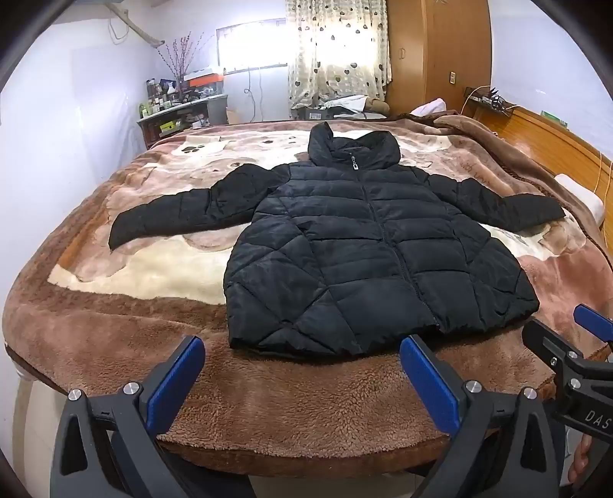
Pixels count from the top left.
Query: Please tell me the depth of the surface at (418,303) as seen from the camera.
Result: approx. 0.255 meters
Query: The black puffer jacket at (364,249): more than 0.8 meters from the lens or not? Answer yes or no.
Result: no
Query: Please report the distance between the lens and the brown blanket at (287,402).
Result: approx. 0.208 meters
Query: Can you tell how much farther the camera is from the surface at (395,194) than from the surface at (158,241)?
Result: approx. 0.065 meters
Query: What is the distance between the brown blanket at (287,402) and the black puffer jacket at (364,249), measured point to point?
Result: approx. 0.237 meters
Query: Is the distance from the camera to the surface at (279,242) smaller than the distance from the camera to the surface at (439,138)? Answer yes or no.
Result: yes
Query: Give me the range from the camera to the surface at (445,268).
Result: approx. 0.309 meters
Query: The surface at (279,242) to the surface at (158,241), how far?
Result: approx. 0.280 meters
